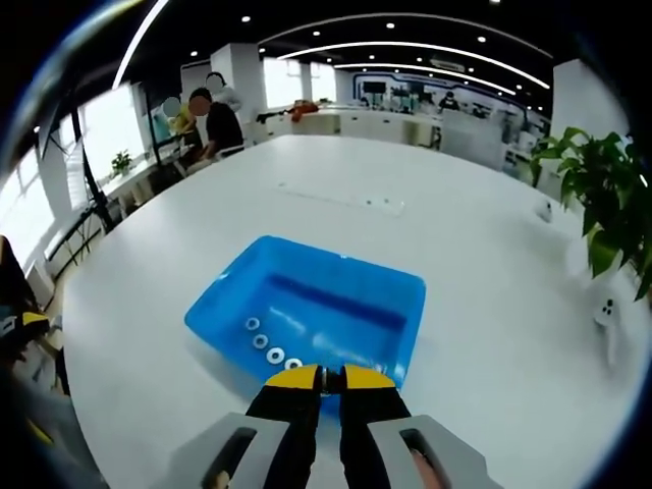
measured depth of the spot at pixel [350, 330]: 18.8 cm
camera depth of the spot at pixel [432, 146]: 358.5 cm
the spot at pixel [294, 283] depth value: 22.5 cm
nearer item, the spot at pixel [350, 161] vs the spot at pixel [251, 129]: the spot at pixel [350, 161]
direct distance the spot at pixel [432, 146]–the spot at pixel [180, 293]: 471.4 cm
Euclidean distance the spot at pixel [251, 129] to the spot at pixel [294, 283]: 341.2 cm
